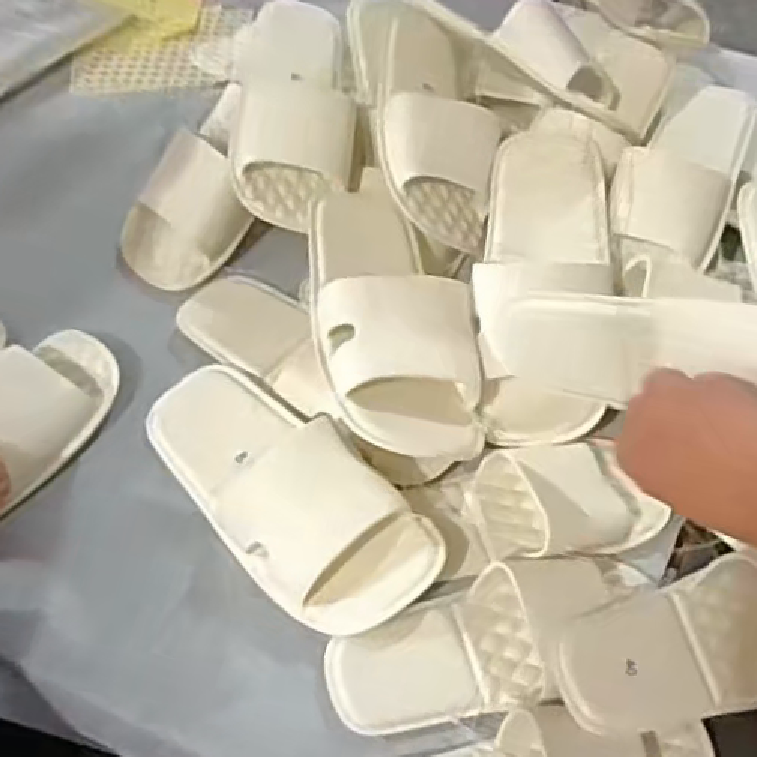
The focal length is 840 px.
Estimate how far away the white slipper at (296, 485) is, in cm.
59.2
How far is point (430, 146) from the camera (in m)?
0.683
